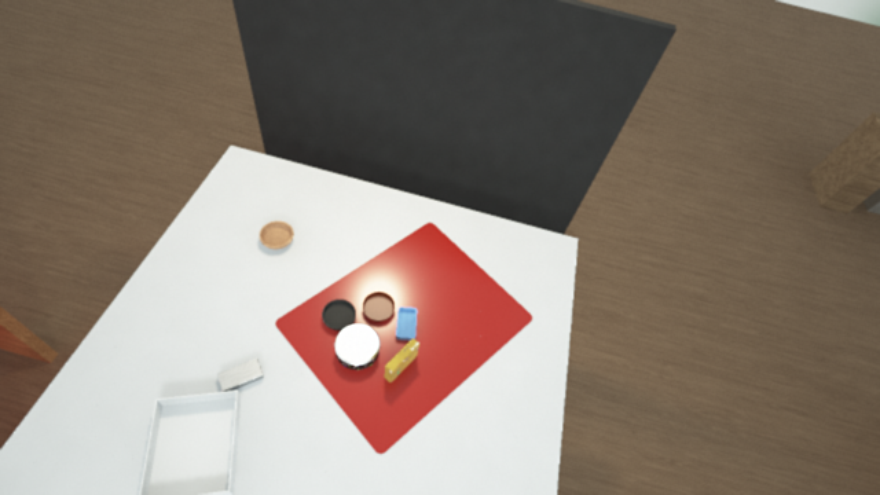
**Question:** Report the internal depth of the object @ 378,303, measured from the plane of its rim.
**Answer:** Around 1.2 cm

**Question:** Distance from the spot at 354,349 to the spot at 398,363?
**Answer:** Around 9.2 cm

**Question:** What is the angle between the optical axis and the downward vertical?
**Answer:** Around 37 deg

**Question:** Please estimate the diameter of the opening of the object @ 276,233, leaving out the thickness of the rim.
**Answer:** Around 6.6 cm

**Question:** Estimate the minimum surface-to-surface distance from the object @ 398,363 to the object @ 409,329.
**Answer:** Around 2.1 cm

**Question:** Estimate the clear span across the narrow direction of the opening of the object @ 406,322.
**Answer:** Around 3.3 cm

